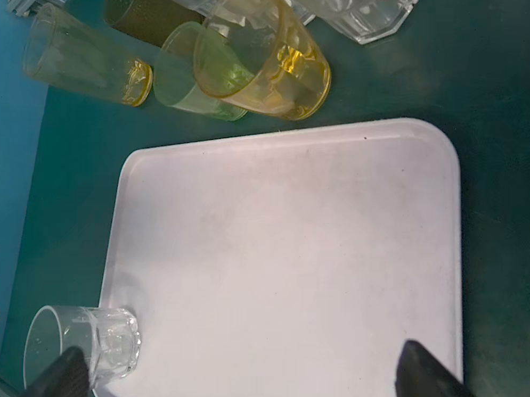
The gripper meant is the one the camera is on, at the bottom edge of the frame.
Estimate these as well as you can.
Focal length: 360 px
The tray at pixel 282,252: how far in front of the fingers, along the direction the hand points (cm)? -> Something like 16.9 cm.
Relative to where the hand is now, is the tray at pixel 282,252 left or right? -> Going by the photo, right.
